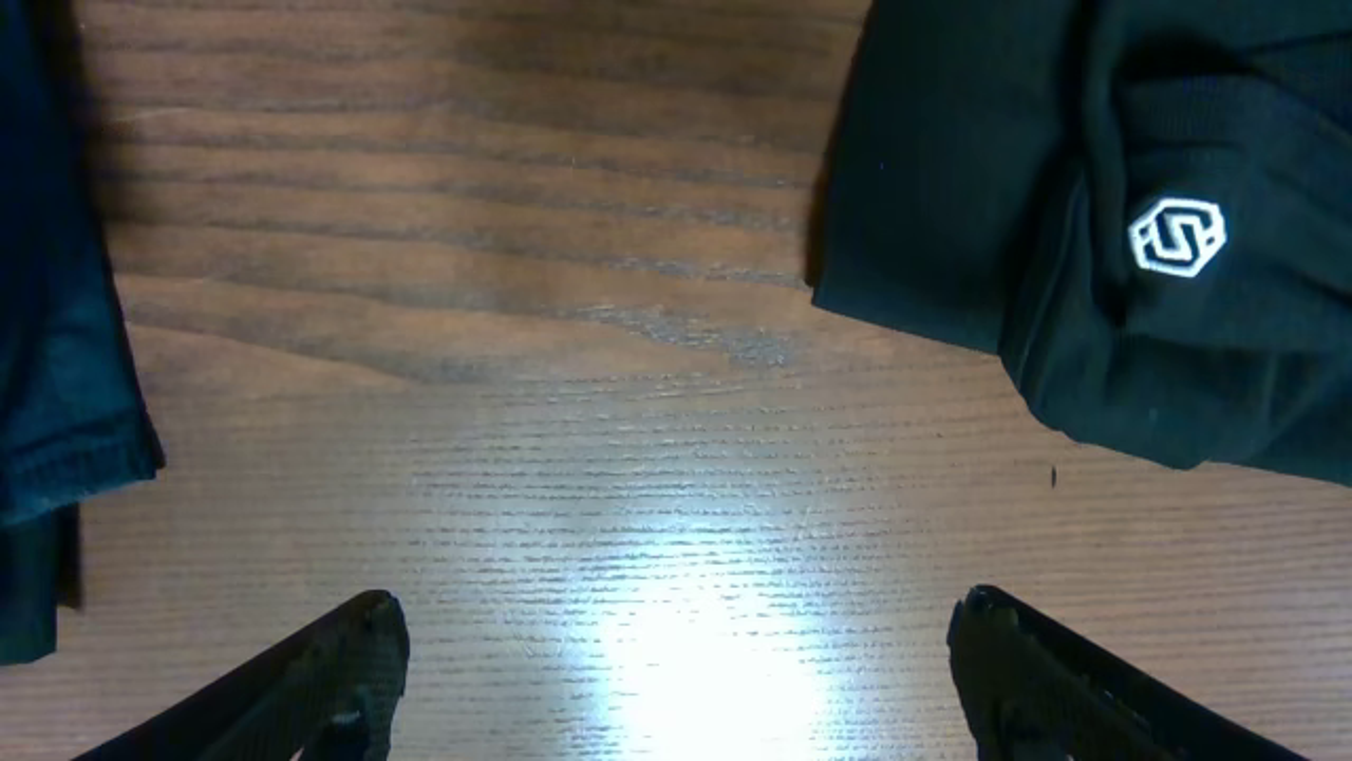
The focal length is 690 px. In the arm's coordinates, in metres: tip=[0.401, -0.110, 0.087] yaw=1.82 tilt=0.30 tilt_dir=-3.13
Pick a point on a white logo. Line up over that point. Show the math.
White logo: pixel (1175, 233)
Where the gripper would land: (652, 445)
Error right in the picture ≈ 0.114 m
Error up in the picture ≈ 0.058 m
Picture right, in the arm's axes = (cos(yaw), sin(yaw)) = (cos(1.82), sin(1.82)) = (-0.247, 0.969)
Picture up, in the arm's axes = (-sin(yaw), cos(yaw)) = (-0.969, -0.247)
Move = error right × picture right + error up × picture up = 0.114 × (-0.247, 0.969) + 0.058 × (-0.969, -0.247) = (-0.084, 0.096) m
Goal = tip + move = (0.401, -0.110) + (-0.084, 0.096) = (0.317, -0.014) m
Length of the move = √((-0.084)² + 0.096²) = 0.128 m
Lined up already (within 0.02 m)? 0.128 ≥ 0.02, so no
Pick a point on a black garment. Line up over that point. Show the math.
Black garment: pixel (1048, 115)
Where the gripper would land: (652, 445)
Error right in the picture ≈ 0.100 m
Error up in the picture ≈ 0.088 m
Picture right, in the arm's axes = (cos(yaw), sin(yaw)) = (cos(1.82), sin(1.82)) = (-0.247, 0.969)
Picture up, in the arm's axes = (-sin(yaw), cos(yaw)) = (-0.969, -0.247)
Move = error right × picture right + error up × picture up = 0.100 × (-0.247, 0.969) + 0.088 × (-0.969, -0.247) = (-0.110, 0.075) m
Goal = tip + move = (0.401, -0.110) + (-0.110, 0.075) = (0.291, -0.035) m
Length of the move = √((-0.110)² + 0.075²) = 0.133 m
Lined up already (within 0.02 m)? 0.133 ≥ 0.02, so no
